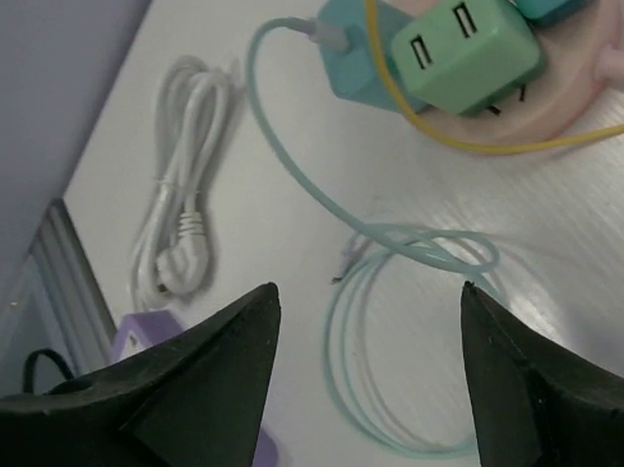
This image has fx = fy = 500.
The purple power strip is the target; the vertical direction the plug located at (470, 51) needs to travel in the image is down.
In terms of distance from the viewer, the purple power strip is, compared with the blue charger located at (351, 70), farther.
For the purple power strip to get to the blue charger, it must be dragged across the image to the right.
If the robot picked up the blue charger, it would carry it to the plug by moving it to the right in the frame.
Pushing the plug to the purple power strip moves it, in depth from the camera, farther
